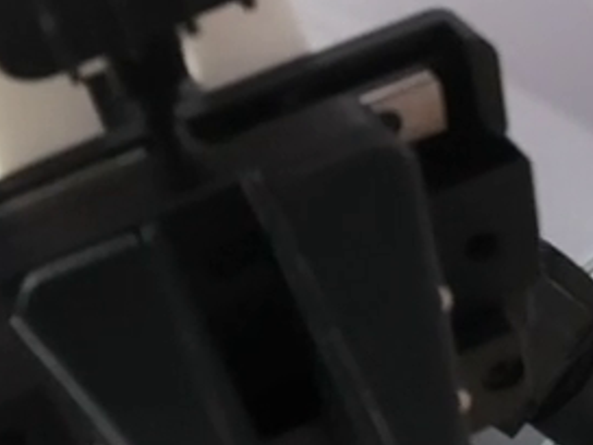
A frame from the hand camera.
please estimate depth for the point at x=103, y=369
approximately 12.8 cm
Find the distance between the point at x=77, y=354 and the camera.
approximately 12.9 cm
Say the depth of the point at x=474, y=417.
approximately 18.4 cm
